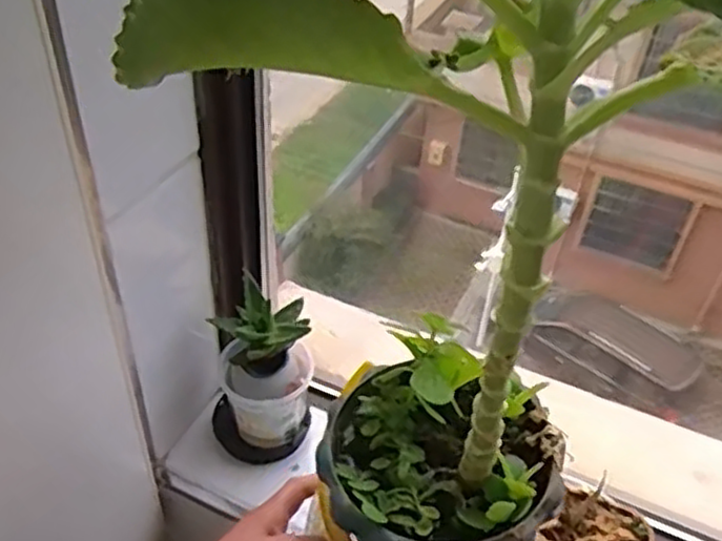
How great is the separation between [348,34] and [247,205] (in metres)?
0.407

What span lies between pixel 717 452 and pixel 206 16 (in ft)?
2.620

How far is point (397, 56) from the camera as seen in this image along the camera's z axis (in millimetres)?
271

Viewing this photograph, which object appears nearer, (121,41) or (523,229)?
(121,41)

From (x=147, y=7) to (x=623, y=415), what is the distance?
764mm

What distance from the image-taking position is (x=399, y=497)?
1.509 ft

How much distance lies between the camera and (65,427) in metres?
0.639

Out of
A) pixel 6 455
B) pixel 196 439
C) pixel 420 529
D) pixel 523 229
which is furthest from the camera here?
pixel 196 439

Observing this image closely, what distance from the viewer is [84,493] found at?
0.664 m

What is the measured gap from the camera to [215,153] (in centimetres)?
61.1

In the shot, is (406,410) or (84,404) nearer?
(406,410)

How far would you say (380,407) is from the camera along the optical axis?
48.5 centimetres

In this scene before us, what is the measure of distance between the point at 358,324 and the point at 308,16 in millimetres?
680

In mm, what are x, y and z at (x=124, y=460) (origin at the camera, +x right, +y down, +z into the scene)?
(-218, 175, 681)

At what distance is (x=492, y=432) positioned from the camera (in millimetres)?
415

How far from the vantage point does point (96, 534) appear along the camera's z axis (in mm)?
676

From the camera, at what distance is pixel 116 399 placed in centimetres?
65.8

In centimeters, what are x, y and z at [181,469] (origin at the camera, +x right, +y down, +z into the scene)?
(-17.8, 19.7, 73.3)

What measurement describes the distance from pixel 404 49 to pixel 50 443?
1.681ft

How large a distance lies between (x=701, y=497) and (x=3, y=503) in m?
0.645

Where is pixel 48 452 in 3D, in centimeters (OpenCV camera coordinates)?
(-26.8, 15.6, 63.4)

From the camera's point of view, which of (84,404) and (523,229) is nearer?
(523,229)

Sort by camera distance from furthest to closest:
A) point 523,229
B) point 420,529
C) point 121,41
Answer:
point 420,529 > point 523,229 > point 121,41
